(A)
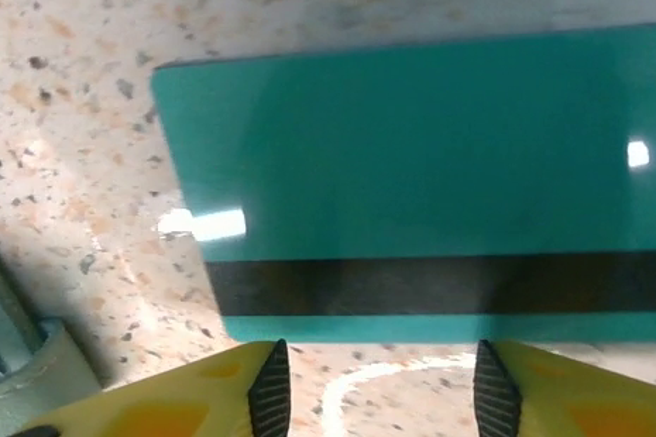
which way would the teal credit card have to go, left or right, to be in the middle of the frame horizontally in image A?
Left
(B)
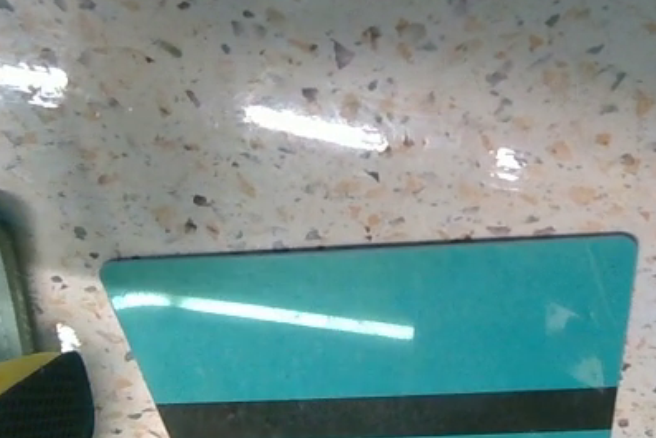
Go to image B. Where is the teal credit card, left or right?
Right
